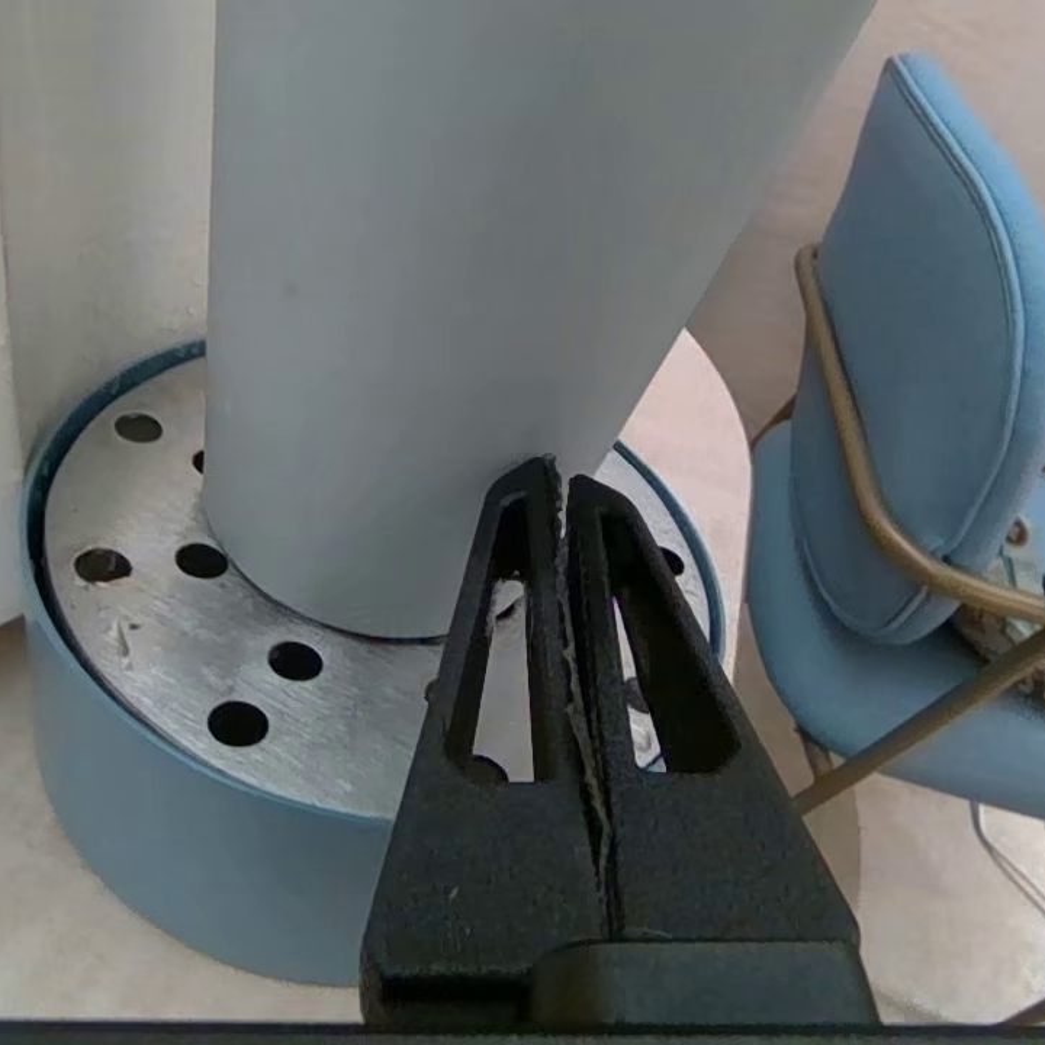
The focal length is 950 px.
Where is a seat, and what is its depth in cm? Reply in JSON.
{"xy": [904, 444], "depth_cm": 64.9}
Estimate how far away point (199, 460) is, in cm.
19.2
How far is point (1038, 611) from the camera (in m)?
0.610
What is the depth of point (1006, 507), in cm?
57.9
